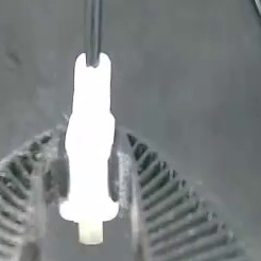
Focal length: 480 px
The camera sees point (19, 87) at a depth of two hundred fifty-four millimetres.
Of point (54, 242) and the slim white plug seen at (90, 108), the one farther from the camera is point (54, 242).
The distance between the lens and point (196, 207) is one hundred one millimetres.
The estimated depth of point (200, 91) from the camera is two hundred sixty-one millimetres.
In this image, the depth of point (248, 249) is roughly ninety millimetres.
Ranking point (67, 245) and point (167, 202) by depth, the farther comes out as point (67, 245).
Measured point to point, point (200, 91) and point (67, 245) are one hundred nine millimetres apart.
